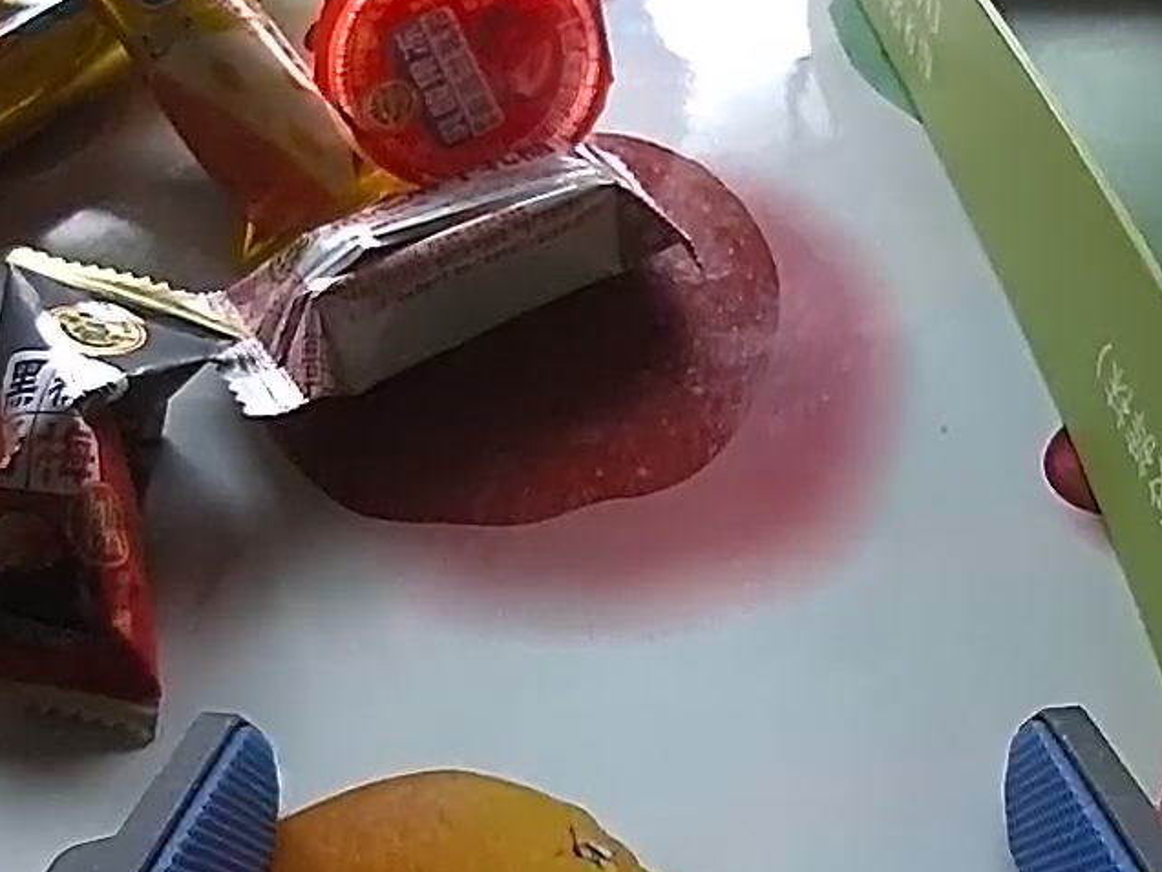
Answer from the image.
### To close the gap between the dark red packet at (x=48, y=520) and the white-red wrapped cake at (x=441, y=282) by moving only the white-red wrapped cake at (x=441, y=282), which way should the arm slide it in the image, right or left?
Left

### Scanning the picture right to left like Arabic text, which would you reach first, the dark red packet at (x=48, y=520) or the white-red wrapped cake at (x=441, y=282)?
The white-red wrapped cake

